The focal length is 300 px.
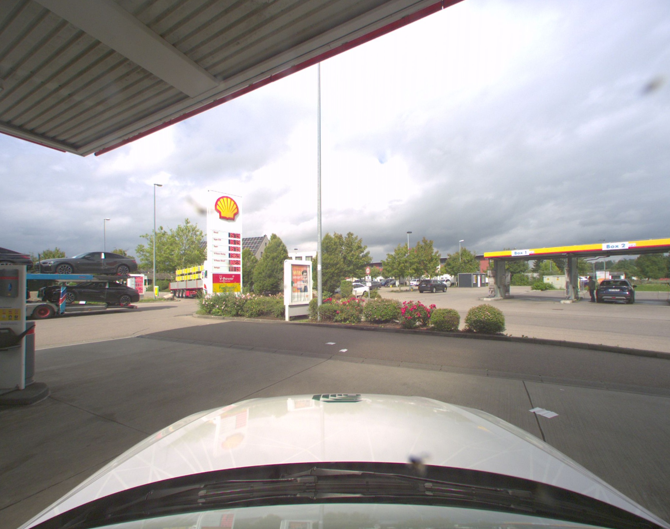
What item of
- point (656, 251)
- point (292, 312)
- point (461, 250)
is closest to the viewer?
point (292, 312)

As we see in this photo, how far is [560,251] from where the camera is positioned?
1977cm

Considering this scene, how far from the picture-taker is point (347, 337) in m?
8.49

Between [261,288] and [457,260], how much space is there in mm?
34707

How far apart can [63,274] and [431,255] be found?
38457 millimetres

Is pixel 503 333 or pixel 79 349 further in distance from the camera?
pixel 503 333

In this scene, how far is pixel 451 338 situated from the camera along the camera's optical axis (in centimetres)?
806

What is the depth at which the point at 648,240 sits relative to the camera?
1693cm

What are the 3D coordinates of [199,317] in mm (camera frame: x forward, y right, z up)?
(15247, -7068, -2719)

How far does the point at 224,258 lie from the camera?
57.7 feet

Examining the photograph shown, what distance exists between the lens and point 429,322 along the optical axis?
31.0 feet

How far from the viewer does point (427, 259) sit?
41.4 m

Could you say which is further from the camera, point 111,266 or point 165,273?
point 165,273

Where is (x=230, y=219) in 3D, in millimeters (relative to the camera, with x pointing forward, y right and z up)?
(17904, -6280, 2640)

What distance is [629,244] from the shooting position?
17487 mm

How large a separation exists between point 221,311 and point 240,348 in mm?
7992

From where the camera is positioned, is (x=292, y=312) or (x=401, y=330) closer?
(x=401, y=330)

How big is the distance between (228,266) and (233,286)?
3.12 metres

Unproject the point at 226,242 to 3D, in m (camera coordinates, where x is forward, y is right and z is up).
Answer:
(17.74, -6.48, 1.27)

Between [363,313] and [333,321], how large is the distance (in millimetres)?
1486

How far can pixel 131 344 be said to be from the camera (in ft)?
26.9

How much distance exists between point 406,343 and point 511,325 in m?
6.17

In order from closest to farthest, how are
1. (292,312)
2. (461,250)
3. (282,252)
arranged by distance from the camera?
(292,312) < (282,252) < (461,250)
